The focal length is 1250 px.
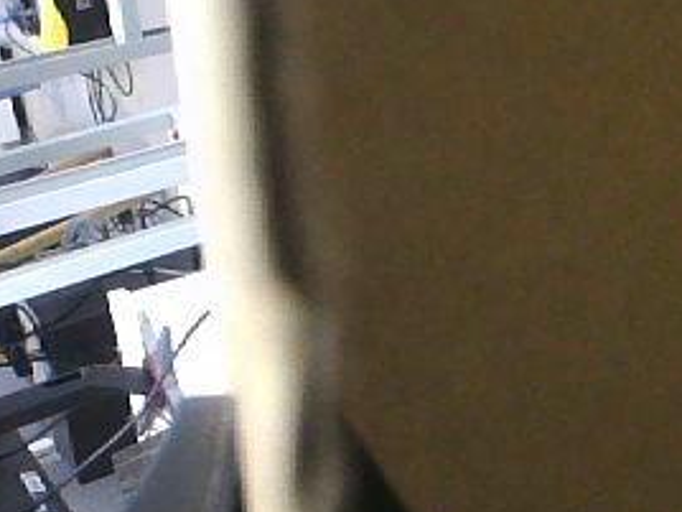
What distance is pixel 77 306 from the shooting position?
2509mm

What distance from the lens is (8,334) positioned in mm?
2731

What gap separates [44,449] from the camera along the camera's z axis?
186.4 cm

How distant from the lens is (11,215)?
8.130ft

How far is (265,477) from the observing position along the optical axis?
0.101 m

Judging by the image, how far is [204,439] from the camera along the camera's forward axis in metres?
0.106

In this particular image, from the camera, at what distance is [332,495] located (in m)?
0.097
